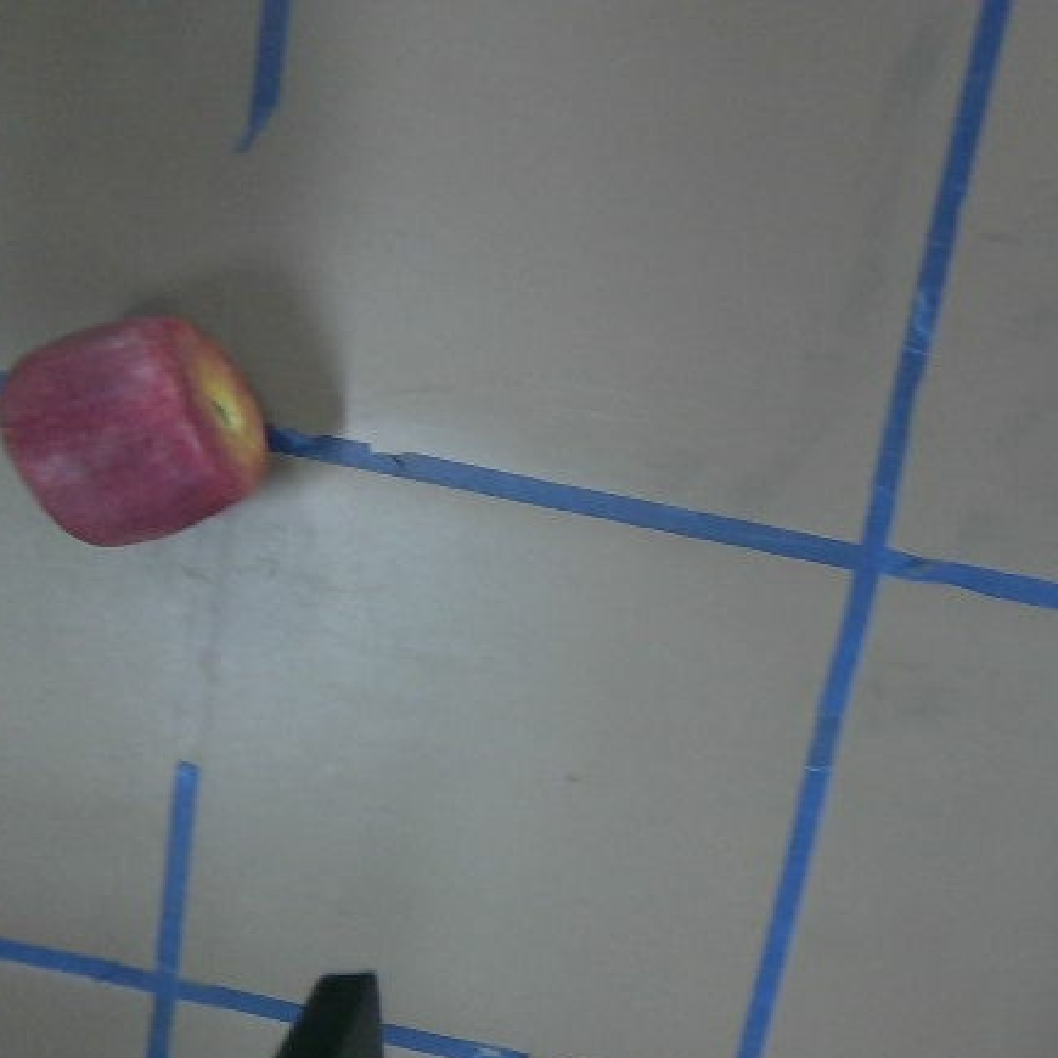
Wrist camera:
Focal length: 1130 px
Query: Set the gripper width for the red blocky apple: how wide is it in inches?
Result: 3.0
